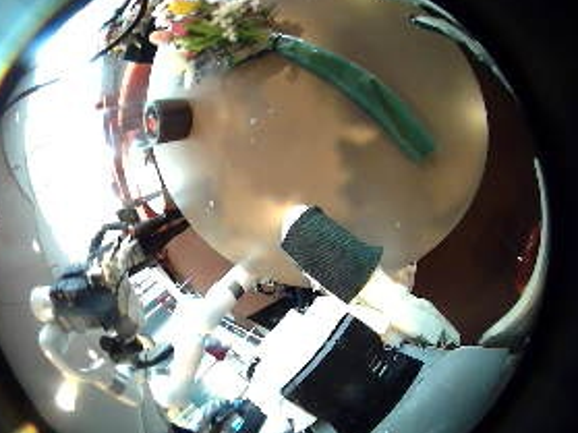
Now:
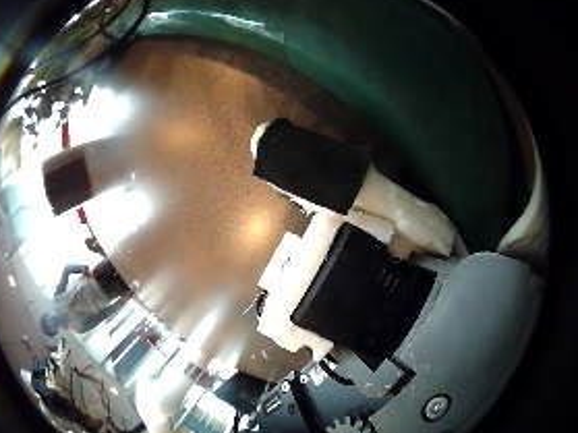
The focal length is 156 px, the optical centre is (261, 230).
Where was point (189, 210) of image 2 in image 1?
[310, 124]
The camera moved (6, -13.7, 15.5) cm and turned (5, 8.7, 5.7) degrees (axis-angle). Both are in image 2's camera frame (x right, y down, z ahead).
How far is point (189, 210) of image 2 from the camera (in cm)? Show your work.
Match in image 1: (310, 124)
Lens distortion: too large to triangulate
Estimated depth ≈ 7.0 cm
